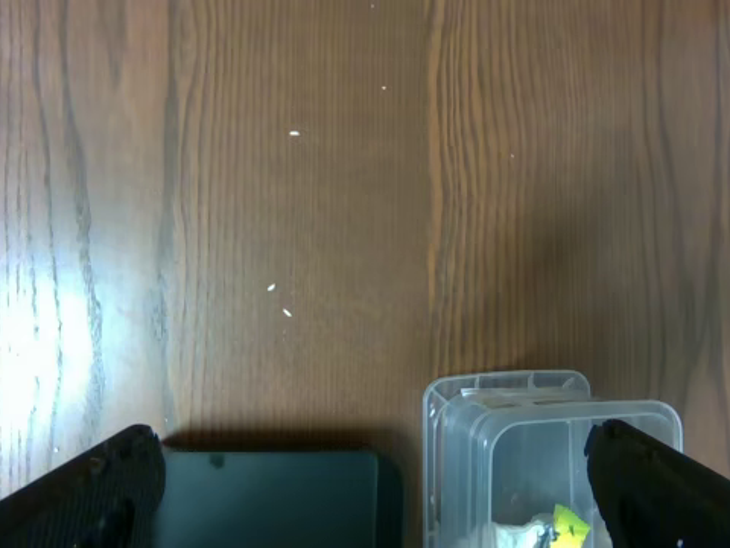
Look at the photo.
Q1. How far into the scene is the point at (679,334), counting from the camera (cm)? Leave out the unit.
A1. 42.9

Q2. Between the point at (324,340) and the point at (616,458), what's closest to the camera?
A2. point at (616,458)

Q3. What's the depth of the point at (586,268) in this frame (cm)? Leave out the unit.
A3. 41.3

Q4. Say the depth of the point at (193,163). Report lengths in cm. Leave out the unit.
A4. 35.3

Q5. i need the depth for the point at (514,384)
Report lengths in cm. Leave out the unit.
A5. 39.2

Q6. Distance of the point at (206,93) from the lens (cm)? Leave out the unit.
A6. 35.6

